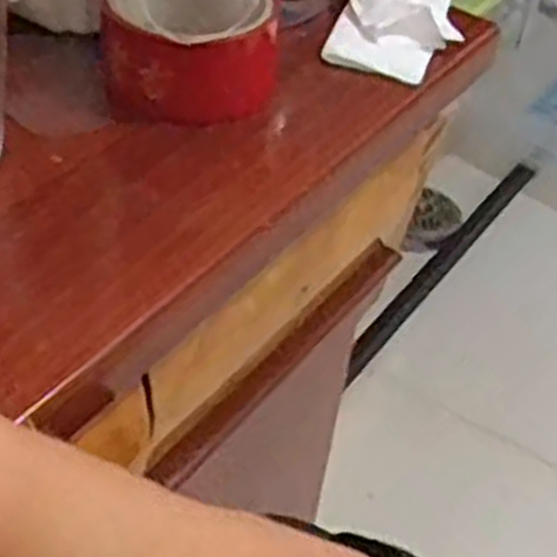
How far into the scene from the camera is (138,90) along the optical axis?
0.494 m

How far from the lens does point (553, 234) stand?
1813 mm

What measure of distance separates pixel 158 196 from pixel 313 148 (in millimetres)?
80

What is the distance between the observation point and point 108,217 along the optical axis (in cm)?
45.3

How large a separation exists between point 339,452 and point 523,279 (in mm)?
666

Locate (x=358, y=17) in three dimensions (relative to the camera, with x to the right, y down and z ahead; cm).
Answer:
(4.6, -15.0, 57.9)

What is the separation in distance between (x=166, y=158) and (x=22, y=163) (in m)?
0.067

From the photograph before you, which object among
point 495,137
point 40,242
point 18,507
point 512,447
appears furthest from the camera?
point 495,137

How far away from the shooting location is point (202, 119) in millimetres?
495

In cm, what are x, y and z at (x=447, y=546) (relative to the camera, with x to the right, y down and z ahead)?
(21.0, 33.4, 128.1)

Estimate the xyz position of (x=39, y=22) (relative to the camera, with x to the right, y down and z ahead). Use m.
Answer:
(-0.129, -0.138, 0.537)

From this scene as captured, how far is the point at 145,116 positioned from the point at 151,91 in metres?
0.015

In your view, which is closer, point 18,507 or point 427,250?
point 18,507

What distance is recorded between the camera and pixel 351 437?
1.309 metres

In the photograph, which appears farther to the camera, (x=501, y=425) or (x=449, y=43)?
(x=501, y=425)

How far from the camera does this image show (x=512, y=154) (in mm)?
1838

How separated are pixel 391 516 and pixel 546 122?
3.038 feet

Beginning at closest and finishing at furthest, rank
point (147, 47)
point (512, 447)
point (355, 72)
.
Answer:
point (147, 47), point (355, 72), point (512, 447)

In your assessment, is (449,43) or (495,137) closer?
(449,43)

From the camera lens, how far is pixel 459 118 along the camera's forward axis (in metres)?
1.813

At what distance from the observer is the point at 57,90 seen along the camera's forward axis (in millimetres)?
518

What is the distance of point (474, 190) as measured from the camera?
1742mm
